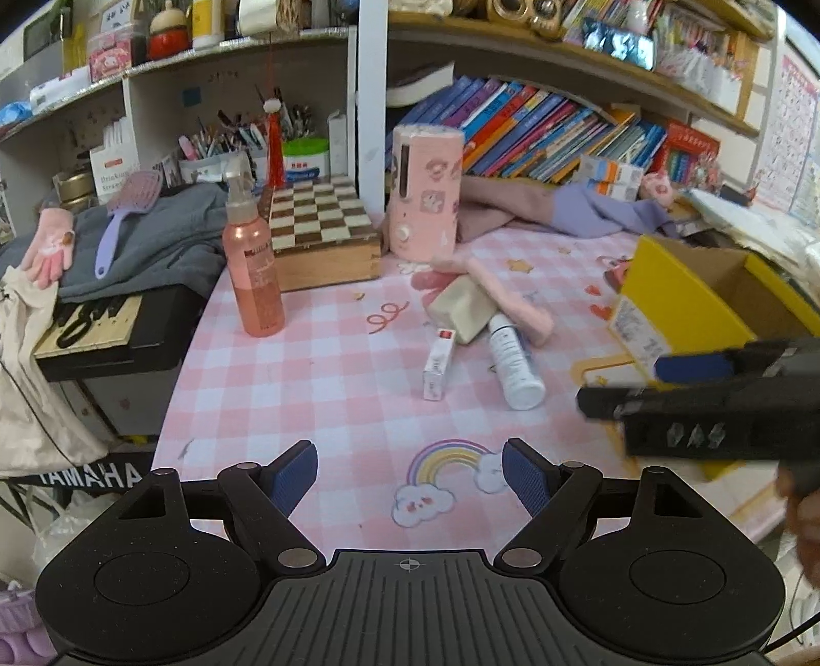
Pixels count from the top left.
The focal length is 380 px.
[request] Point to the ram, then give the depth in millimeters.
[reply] I don't see any ram in this image.
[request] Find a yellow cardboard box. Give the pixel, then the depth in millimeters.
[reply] (680, 308), 281 mm
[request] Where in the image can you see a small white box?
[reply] (439, 363)
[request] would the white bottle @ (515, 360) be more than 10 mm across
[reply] Yes
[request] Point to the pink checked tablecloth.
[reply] (316, 388)
